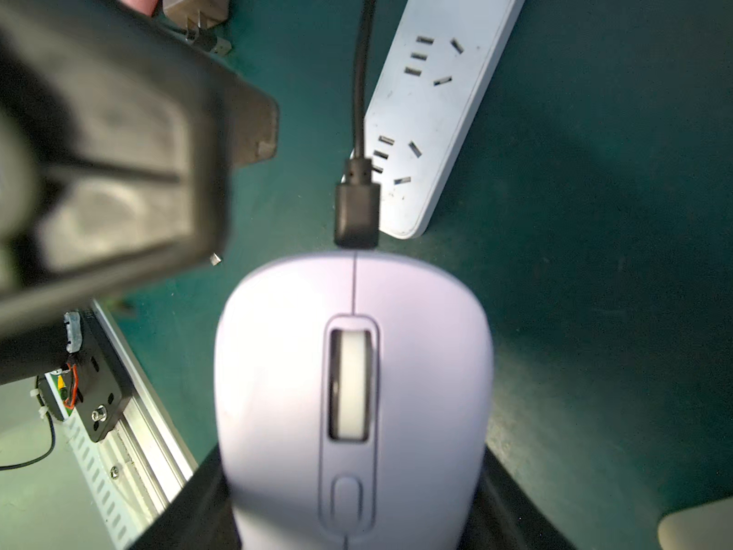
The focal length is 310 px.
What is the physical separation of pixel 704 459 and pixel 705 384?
2.7cm

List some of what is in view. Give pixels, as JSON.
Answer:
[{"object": "lilac wireless mouse", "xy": [354, 380]}, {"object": "black cable plug", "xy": [356, 210]}]

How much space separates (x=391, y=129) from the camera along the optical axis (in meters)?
0.14

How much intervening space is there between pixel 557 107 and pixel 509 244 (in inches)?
2.35

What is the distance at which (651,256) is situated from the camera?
0.13m

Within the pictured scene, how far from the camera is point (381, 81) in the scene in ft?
0.45

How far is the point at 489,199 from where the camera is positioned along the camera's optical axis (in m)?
0.15

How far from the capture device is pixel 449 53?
0.423 feet

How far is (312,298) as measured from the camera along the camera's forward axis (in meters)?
0.06

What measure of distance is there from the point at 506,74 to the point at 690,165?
0.259 ft

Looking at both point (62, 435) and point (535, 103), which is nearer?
point (535, 103)

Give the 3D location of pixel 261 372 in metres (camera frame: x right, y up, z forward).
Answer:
(-0.021, -0.018, 0.061)

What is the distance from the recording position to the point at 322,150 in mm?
183

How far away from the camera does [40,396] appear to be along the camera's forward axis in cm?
30.8

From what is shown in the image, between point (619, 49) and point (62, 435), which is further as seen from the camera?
point (62, 435)

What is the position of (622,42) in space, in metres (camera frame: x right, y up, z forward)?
(0.106, 0.090, 0.132)

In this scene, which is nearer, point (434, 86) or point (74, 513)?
point (434, 86)

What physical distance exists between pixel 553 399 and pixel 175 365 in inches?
9.95
